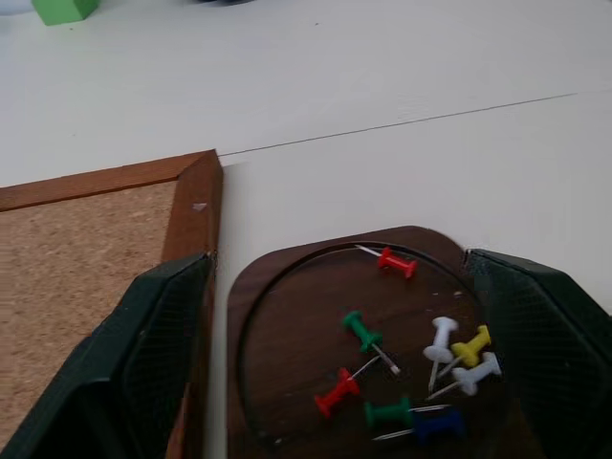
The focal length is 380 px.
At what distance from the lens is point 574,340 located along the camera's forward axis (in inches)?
2.42

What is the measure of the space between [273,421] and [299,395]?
11mm

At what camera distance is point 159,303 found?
0.069 meters

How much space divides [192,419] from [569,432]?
0.097 metres

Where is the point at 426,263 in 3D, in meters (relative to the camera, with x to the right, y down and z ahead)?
(0.049, 0.013, 0.146)

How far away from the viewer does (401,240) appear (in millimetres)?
155

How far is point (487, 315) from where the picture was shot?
112mm

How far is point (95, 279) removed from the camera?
0.487 feet

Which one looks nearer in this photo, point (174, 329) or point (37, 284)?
point (174, 329)

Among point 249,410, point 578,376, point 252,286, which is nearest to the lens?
point 578,376

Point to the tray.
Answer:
(286, 335)

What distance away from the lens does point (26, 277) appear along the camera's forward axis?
0.154 meters

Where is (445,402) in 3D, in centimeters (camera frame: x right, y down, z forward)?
(4.3, 5.1, 11.2)

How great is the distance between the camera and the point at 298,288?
0.472ft

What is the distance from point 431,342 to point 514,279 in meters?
0.053

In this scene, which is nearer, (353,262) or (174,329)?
(174,329)

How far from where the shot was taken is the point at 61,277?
0.497 feet

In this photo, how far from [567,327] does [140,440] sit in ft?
0.242
